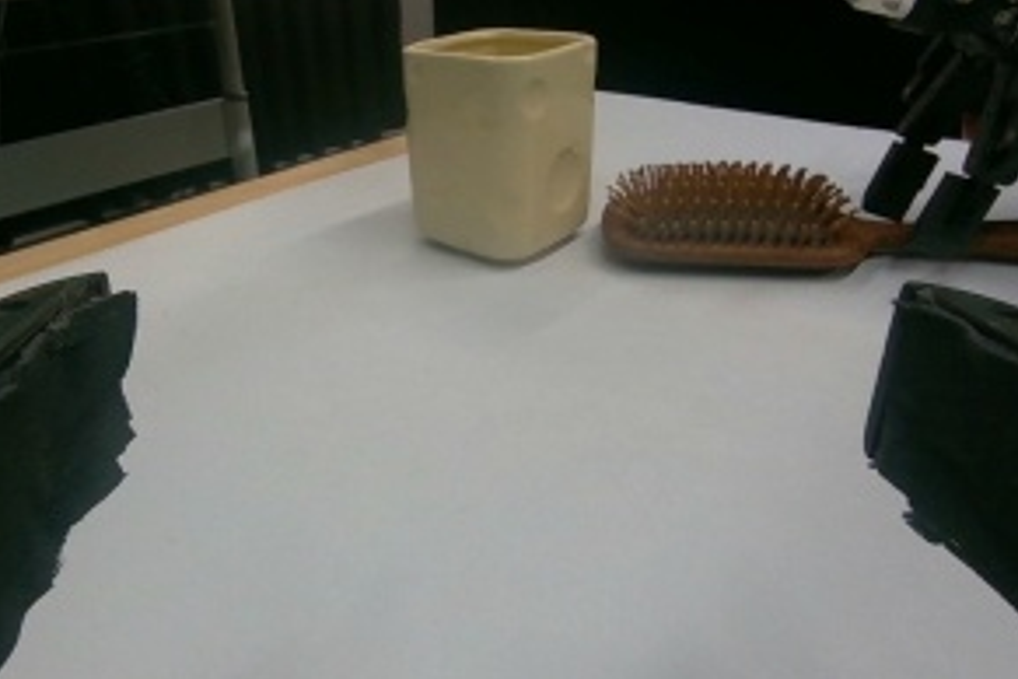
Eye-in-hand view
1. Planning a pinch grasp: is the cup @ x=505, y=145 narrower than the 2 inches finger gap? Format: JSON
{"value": false}
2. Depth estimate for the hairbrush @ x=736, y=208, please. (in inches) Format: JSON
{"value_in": 14.9}
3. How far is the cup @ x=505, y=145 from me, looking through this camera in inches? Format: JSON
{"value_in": 14.6}
